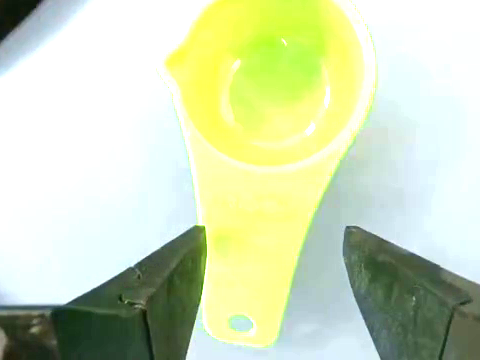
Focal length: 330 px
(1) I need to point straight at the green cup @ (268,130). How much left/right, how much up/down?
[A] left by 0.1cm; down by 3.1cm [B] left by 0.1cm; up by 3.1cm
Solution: B
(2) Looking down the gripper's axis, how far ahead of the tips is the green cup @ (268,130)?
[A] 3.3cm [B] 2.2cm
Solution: A
